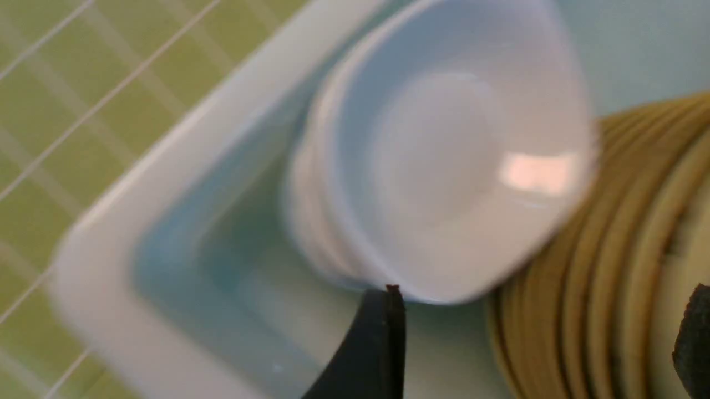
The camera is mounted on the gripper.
(1) Tell me the distance between the camera and the point at 597,334. In centimetres, please. No need to be exact. Number only.
Solution: 22
(2) The point at 457,358: how much farther than the point at 576,181? In centimetres, please. No need to be exact. Number only.
Solution: 11
(3) is the point at 669,252 further away than 30 cm from cam
Solution: nope
